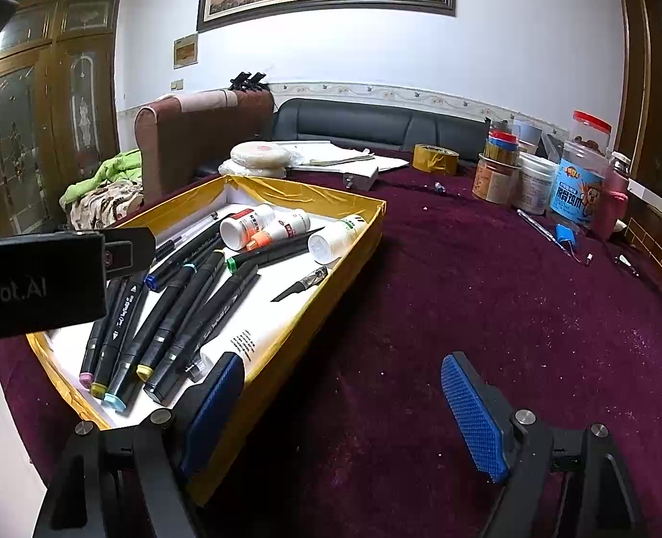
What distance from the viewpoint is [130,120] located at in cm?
229.8

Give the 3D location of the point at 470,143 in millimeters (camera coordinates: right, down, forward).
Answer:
(731, -676, 1336)

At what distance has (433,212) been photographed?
1.332 feet

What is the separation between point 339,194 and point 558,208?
1.375 ft

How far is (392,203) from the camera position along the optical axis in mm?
425

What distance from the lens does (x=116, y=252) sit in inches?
3.18

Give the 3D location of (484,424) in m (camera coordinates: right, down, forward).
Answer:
(0.044, 0.045, 0.069)

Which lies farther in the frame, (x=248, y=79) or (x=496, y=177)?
(x=248, y=79)

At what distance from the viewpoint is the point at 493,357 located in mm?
188

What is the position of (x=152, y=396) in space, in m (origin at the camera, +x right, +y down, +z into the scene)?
(-0.107, 0.075, 0.140)

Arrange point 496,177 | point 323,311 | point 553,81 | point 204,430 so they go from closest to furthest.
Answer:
point 204,430 → point 323,311 → point 496,177 → point 553,81

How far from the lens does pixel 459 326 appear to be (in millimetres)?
216

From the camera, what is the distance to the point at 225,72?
1787mm

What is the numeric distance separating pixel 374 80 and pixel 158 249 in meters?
1.762

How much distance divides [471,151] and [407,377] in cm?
152.7

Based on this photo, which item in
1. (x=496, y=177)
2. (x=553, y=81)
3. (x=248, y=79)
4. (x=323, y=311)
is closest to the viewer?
(x=323, y=311)

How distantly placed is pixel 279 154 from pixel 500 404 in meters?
0.501

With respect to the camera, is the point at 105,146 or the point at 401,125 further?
the point at 105,146

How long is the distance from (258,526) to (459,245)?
336mm

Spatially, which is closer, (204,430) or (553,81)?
(204,430)

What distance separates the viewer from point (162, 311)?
0.630 ft

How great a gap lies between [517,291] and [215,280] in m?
0.293

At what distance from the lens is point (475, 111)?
140.6 centimetres
